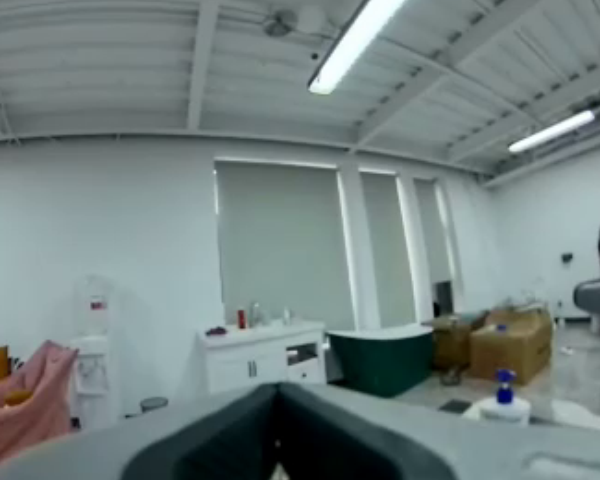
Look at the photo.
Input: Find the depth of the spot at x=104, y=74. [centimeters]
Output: 161.1 cm.
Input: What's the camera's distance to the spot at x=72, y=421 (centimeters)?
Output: I'd estimate 156.0 cm.
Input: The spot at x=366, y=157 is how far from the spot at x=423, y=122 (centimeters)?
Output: 80.3 cm
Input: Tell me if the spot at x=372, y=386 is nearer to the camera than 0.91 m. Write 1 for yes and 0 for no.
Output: 0
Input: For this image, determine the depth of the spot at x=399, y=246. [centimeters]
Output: Approximately 346.9 cm.
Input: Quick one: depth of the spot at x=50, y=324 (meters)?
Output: The camera is 1.679 m from the spot at x=50, y=324.
